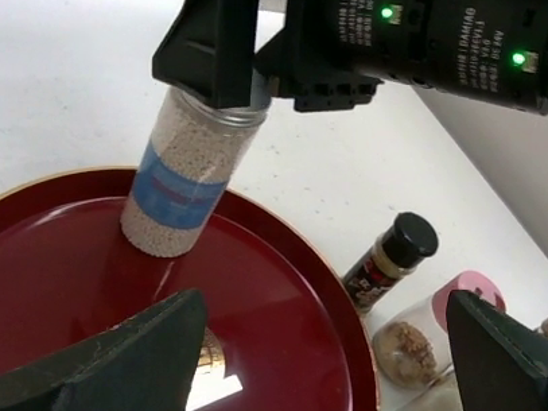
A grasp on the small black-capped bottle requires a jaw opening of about 3.4 cm.
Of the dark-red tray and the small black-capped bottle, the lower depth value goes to the dark-red tray.
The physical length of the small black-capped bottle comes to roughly 9.1 cm.
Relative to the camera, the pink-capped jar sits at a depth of 42.4 cm.
